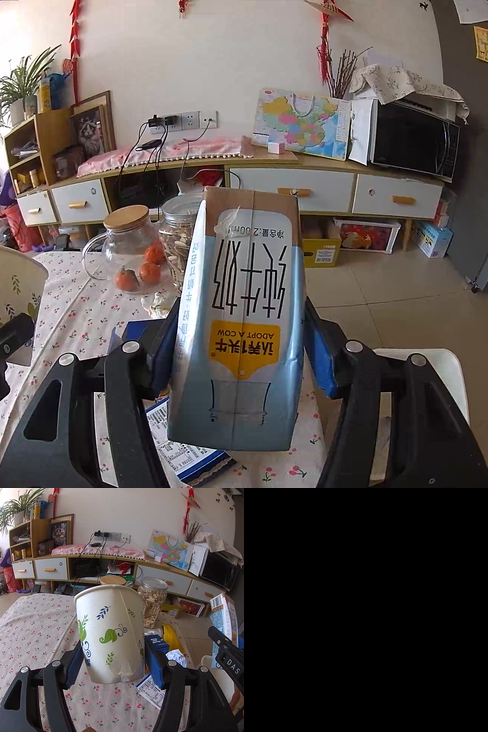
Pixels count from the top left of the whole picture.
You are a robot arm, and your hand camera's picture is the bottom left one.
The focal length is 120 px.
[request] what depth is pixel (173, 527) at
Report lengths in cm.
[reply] Close to 79.4 cm.
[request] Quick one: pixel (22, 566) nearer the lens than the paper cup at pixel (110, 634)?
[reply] nope
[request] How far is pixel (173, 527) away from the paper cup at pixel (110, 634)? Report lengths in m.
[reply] I'd say 1.175 m.
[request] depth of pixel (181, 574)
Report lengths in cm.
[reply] Roughly 81.8 cm from the viewpoint.
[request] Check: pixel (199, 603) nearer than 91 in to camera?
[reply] yep
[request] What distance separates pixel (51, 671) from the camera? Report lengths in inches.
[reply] I'd say 2.3 in.
